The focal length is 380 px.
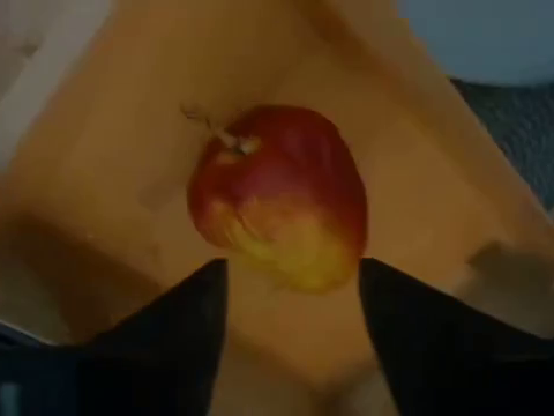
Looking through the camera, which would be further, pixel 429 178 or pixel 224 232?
pixel 429 178

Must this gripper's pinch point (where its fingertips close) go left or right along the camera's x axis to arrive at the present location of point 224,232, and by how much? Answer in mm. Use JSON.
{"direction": "left", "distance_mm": 30}

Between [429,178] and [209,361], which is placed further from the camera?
[429,178]

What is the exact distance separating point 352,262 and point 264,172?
6.3 cm

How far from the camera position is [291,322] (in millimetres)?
264

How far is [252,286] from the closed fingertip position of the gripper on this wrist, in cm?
13.9

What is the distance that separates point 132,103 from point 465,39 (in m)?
0.176

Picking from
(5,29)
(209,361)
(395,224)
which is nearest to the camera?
(209,361)

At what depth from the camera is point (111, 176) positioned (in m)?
0.197

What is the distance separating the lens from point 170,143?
197 mm

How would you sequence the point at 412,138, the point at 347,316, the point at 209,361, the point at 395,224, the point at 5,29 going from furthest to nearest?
the point at 347,316
the point at 395,224
the point at 412,138
the point at 5,29
the point at 209,361

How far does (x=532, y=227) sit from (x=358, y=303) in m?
0.117

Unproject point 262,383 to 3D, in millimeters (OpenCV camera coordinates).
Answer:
(-10, 124, 263)

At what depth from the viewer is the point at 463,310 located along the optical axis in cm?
7.3

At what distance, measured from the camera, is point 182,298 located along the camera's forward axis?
2.98 inches

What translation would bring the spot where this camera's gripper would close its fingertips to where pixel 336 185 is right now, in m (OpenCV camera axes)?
(0.020, -0.030, 0.059)

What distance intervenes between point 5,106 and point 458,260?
0.928ft

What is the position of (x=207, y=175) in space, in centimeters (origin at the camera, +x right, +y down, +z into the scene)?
(-3.2, -1.5, 17.1)

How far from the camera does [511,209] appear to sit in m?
0.230

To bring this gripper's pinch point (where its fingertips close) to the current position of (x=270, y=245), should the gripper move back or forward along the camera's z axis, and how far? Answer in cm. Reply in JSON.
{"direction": "forward", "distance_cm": 5.7}

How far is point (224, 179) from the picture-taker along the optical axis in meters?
0.165

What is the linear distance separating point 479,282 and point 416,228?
0.190 ft

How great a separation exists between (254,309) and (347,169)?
125 mm

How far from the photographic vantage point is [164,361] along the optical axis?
0.180ft

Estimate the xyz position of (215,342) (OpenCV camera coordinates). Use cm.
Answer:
(-1.5, 3.1, 8.6)

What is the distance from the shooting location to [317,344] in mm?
277
